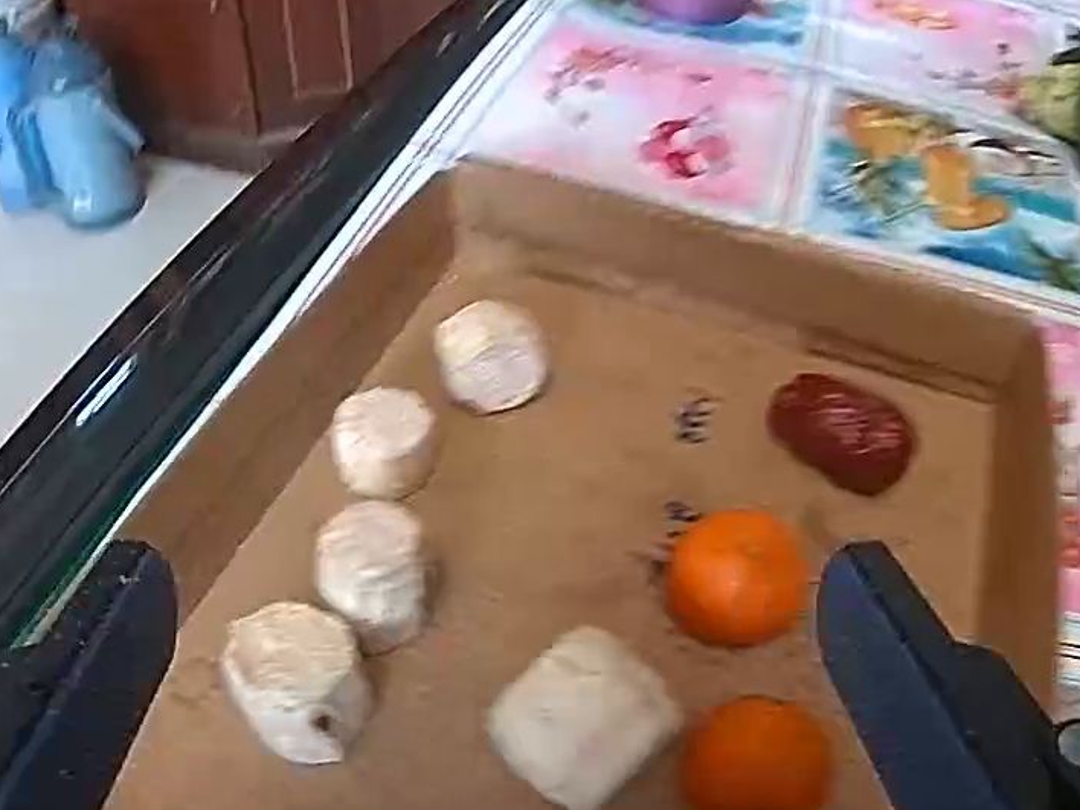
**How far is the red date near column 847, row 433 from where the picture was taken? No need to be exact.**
About 0.24 m.

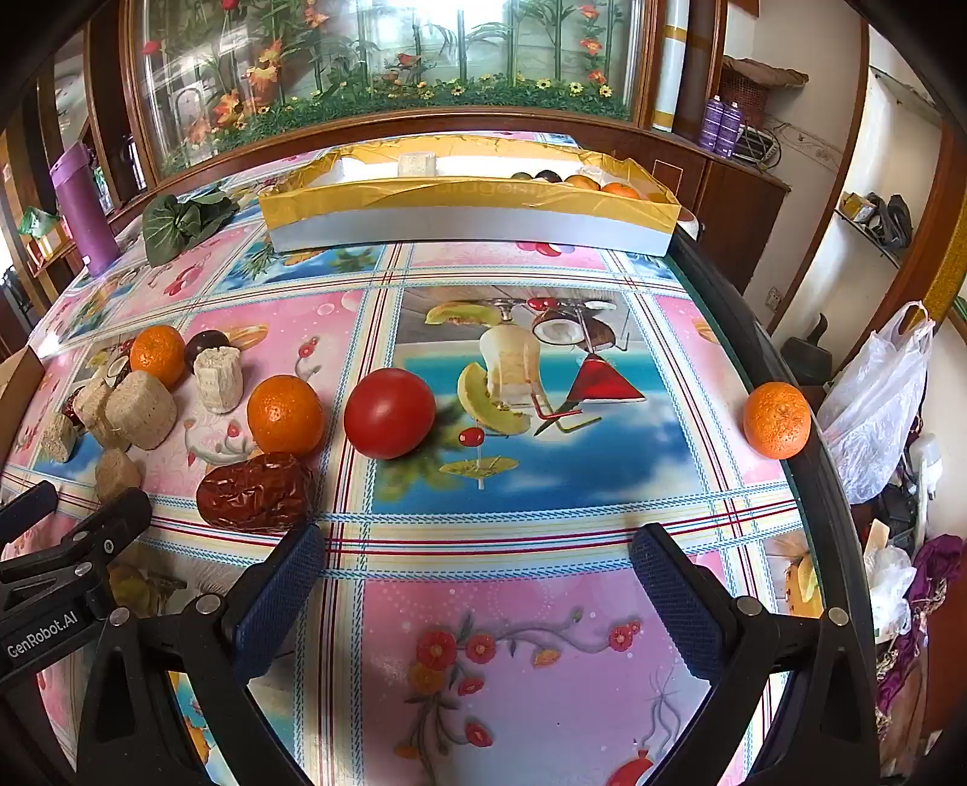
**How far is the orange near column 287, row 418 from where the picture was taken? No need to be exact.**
About 0.11 m.

